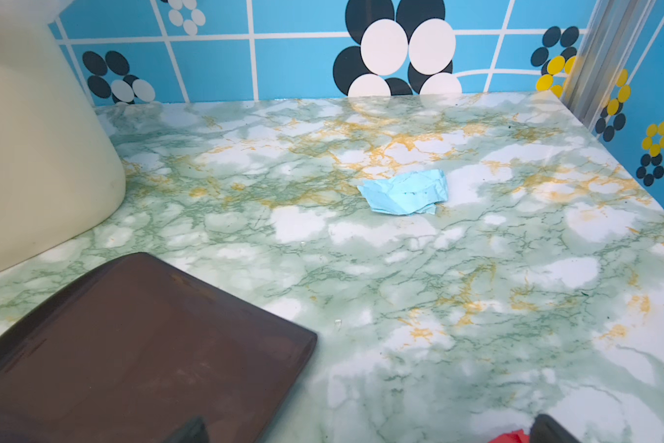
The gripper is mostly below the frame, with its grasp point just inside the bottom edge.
In the camera's picture, would you move the gripper up or down to point at the dark brown dustpan at (x=59, y=431)? Return JSON.
Answer:
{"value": "down"}
how much further does the gripper need to advance to be level with the dark brown dustpan at (x=59, y=431)
(Unit: cm) Return JSON.
Answer:
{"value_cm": 4.8}
In image terms, is the dark brown dustpan at (x=59, y=431) left of the end effector? Return JSON.
Answer:
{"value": true}
